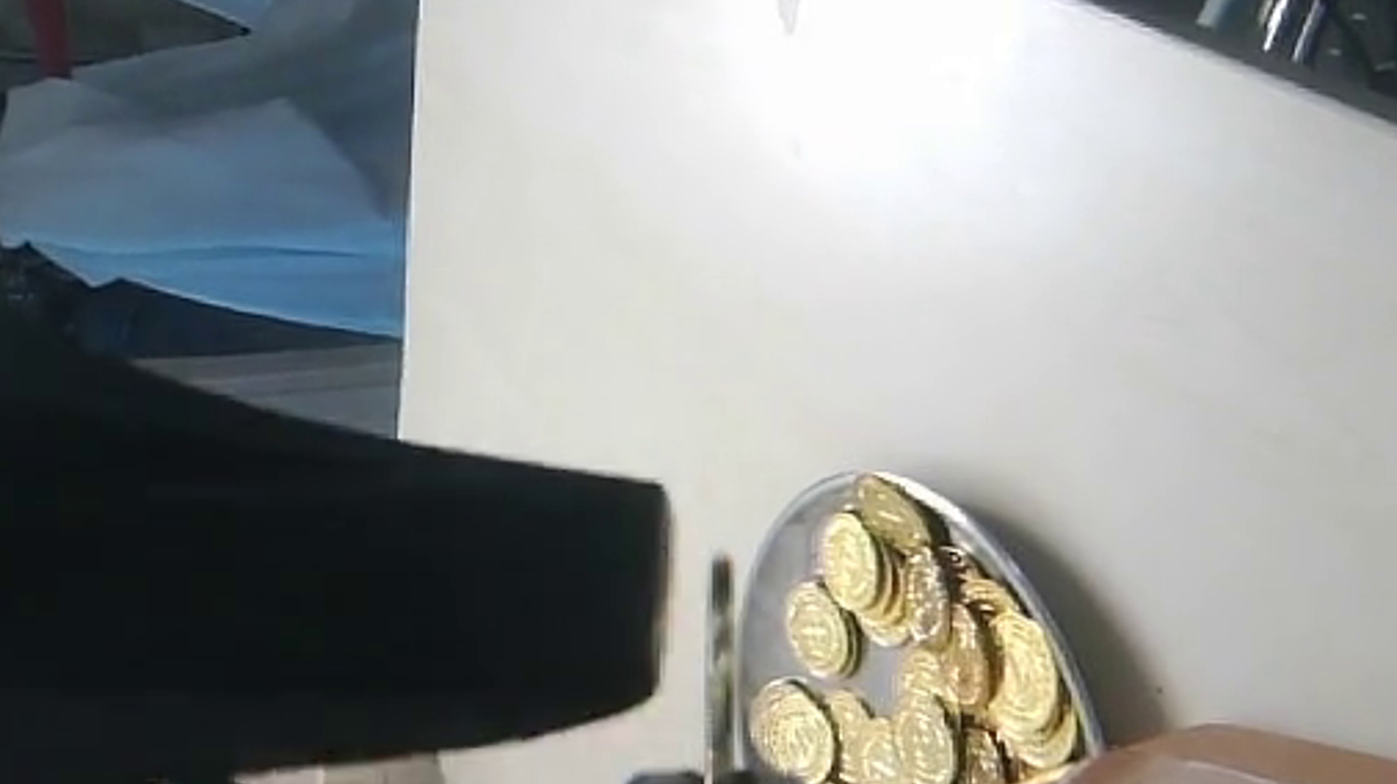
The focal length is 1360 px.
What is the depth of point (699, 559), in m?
0.588
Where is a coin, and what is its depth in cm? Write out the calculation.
Position in the image: (821, 633)
Endpoints: (789, 599), (852, 670)
Span in the image = √((852 − 789)² + (670 − 599)²) = 95 px
Real span ≈ 3.7 cm
Distance from the camera = focal length × real span ÷ span in the image = 1360 × 3.7 ÷ 95 = 53.0 cm
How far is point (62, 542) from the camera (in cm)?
9.4
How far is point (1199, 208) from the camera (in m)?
0.336
